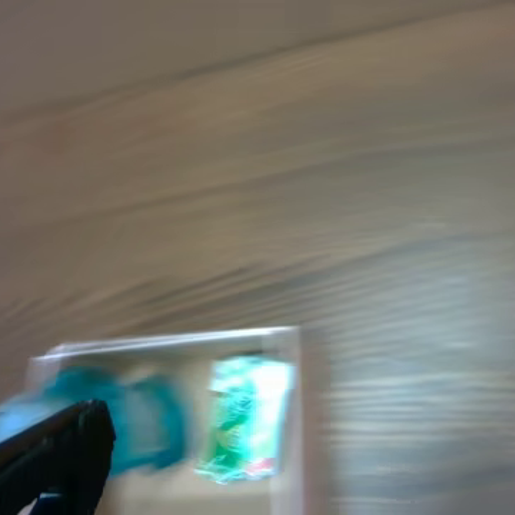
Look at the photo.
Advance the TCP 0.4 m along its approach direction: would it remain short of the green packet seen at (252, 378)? No
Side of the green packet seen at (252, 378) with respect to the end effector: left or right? Left, as far as I can tell.
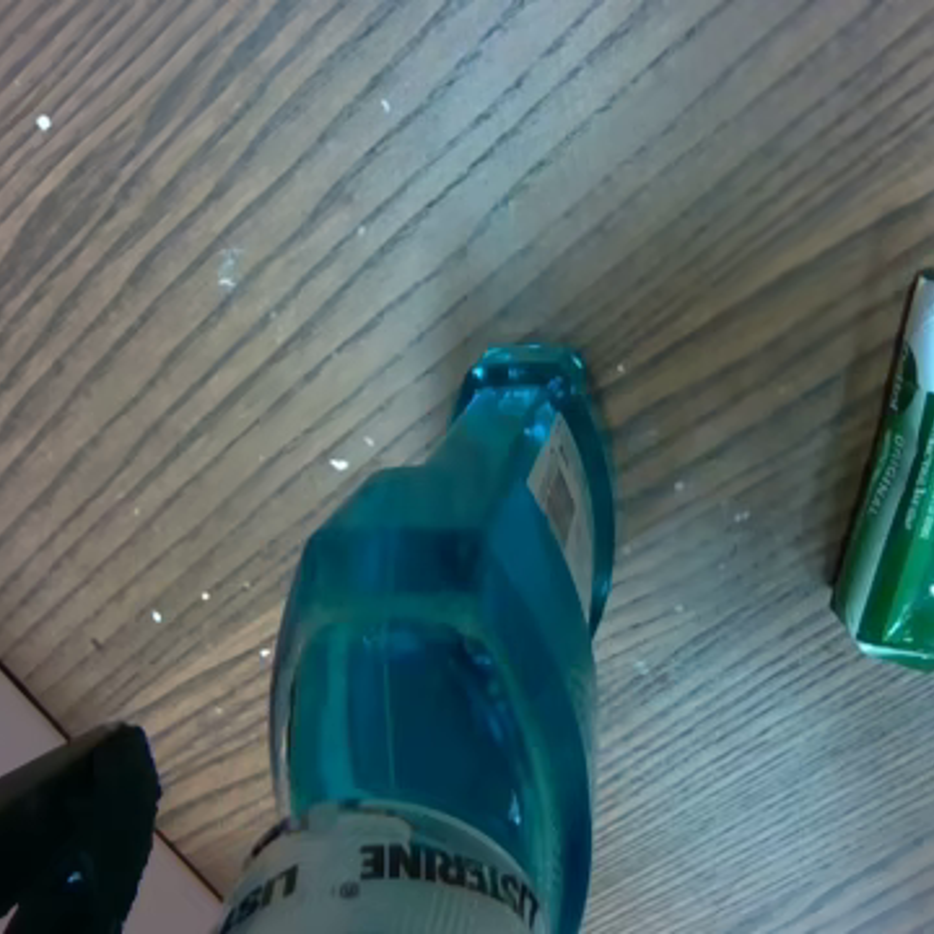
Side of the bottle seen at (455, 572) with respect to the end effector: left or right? Left, as far as I can tell.
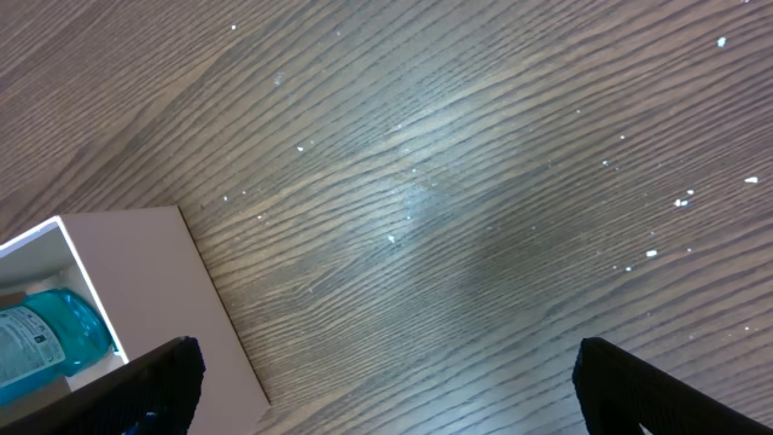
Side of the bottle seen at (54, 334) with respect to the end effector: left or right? Left, as far as I can tell.
